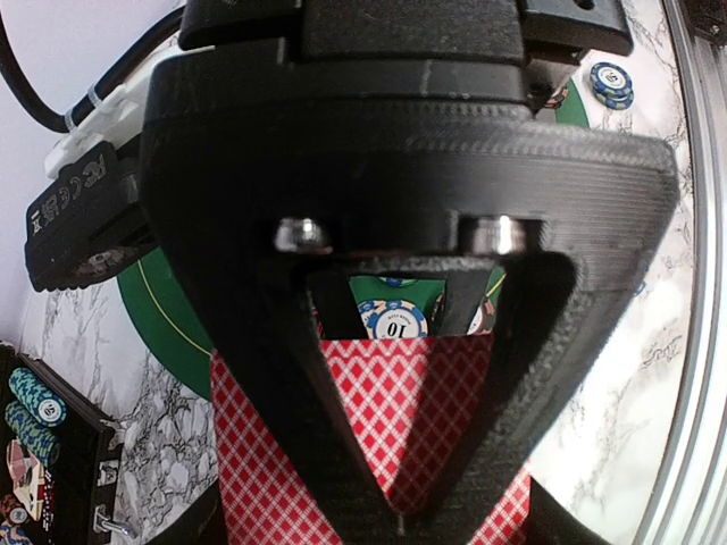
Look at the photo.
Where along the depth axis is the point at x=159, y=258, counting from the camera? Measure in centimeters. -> Around 32.8 cm.
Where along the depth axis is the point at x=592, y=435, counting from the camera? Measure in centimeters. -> Around 21.7 cm.
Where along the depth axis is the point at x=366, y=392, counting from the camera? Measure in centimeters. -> Around 6.8 cm.
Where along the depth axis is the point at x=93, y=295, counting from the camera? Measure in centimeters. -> Around 34.4 cm.
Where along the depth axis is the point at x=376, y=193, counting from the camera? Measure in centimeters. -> Around 3.9 cm.
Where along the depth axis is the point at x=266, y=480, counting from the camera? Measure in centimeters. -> Around 6.6 cm.
